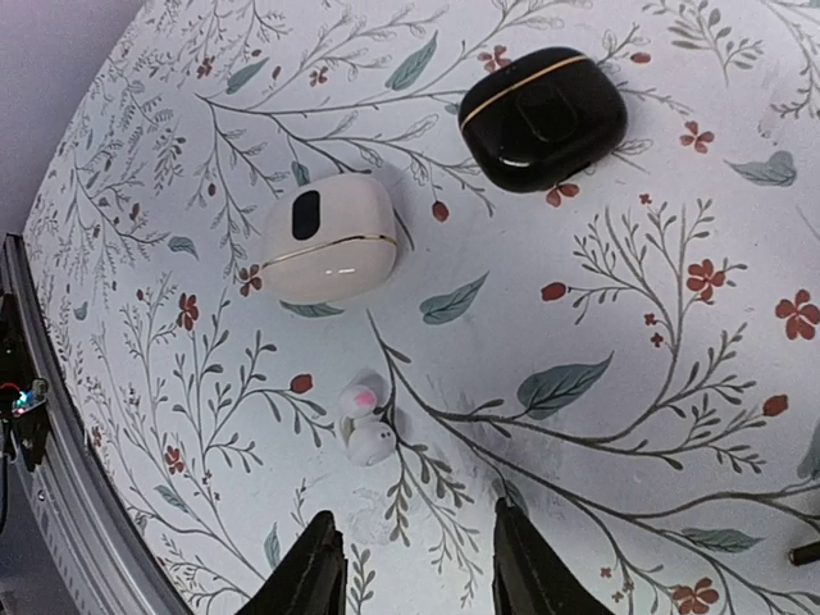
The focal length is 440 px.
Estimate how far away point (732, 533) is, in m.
0.10
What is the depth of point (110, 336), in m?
0.23
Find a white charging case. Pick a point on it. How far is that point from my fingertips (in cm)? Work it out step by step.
Where the fingertips would meet: at (417, 528), depth ≈ 9.3 cm
White charging case: at (328, 242), depth ≈ 14.1 cm
Ahead = object depth - fingertip depth = 14.1 - 9.3 = 4.8 cm
Right of the fingertips ≈ -2.9 cm
Down from the fingertips ≈ -7.3 cm
Straight-line distance = √(ahead² + right² + down²) = √(4.8² + (-2.9)² + (-7.3)²) = 9.2 cm
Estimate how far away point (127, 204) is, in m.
0.24
